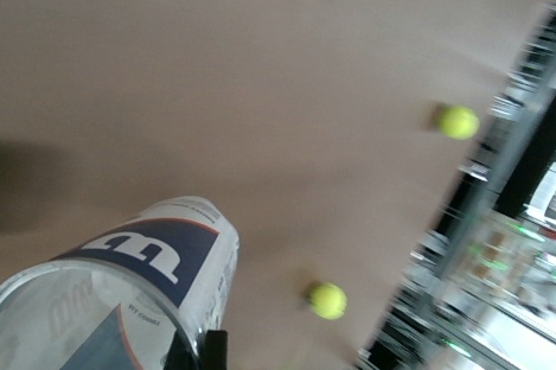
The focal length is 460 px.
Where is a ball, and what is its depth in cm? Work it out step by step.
Position in the image: (326, 299)
Edges: (308, 291), (344, 309)
Apparent span = sqrt((344 - 308)^2 + (309 - 291)^2) = 40 px
True span ≈ 7.6 cm
Depth = focal length * true span / apparent span = 460 * 7.6 / 40 = 87.4 cm
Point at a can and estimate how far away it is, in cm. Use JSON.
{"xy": [89, 319], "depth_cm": 18.8}
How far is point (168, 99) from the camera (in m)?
0.430
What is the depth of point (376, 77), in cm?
68.9
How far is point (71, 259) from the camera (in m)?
0.151
